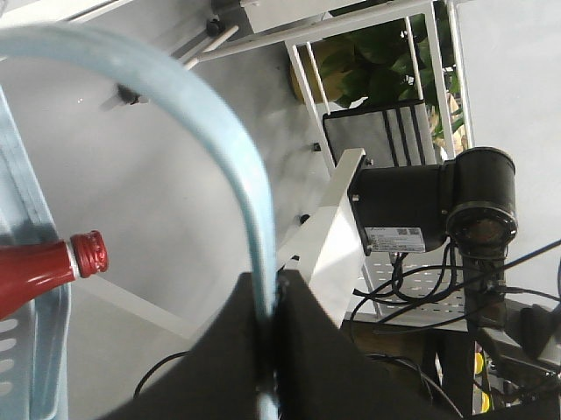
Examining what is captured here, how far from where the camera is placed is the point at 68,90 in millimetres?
1038

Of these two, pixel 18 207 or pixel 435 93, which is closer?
pixel 18 207

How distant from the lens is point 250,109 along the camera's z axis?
1.661 meters

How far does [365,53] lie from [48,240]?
147.9 cm

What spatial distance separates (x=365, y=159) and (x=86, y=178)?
0.811 metres

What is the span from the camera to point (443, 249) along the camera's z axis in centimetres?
56.8

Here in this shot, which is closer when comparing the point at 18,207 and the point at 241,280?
the point at 241,280

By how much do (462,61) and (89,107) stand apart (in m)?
0.959

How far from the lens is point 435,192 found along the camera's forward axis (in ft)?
1.447

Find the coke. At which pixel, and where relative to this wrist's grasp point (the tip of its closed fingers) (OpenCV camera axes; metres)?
(53, 272), offset (-0.139, 0.021, 0.154)

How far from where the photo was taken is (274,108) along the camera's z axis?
181.8 centimetres

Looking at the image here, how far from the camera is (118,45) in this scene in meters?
0.083

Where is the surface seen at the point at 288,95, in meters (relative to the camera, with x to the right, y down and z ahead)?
(0.074, -0.431, 1.923)

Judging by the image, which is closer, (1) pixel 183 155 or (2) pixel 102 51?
(2) pixel 102 51

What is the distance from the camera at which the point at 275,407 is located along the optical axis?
10.2 centimetres

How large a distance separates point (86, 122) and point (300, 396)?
1135 millimetres

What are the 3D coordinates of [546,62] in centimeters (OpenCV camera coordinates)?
(65.9, -31.4, 104.7)

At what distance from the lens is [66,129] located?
1035 mm
